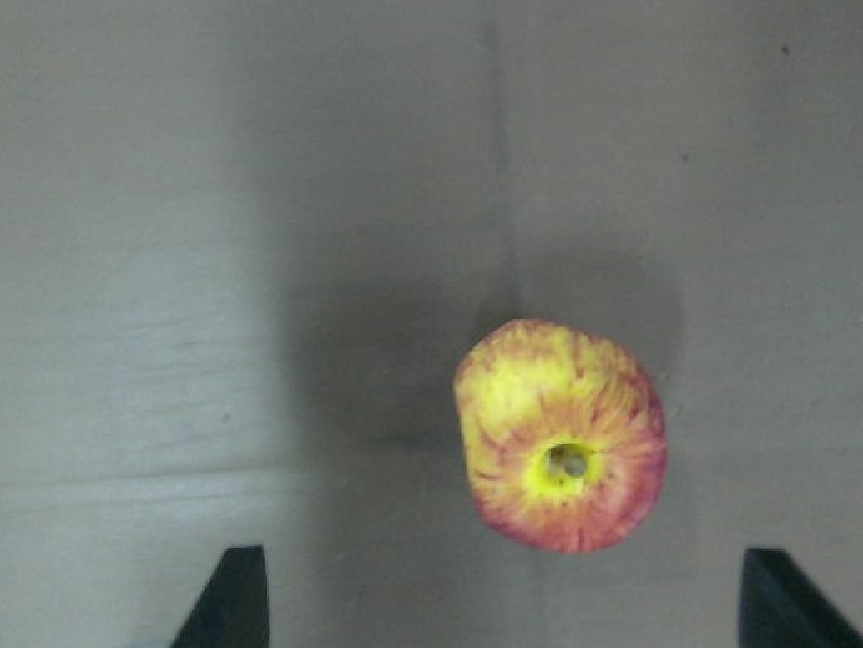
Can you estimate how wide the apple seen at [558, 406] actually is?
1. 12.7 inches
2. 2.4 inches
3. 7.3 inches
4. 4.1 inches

2

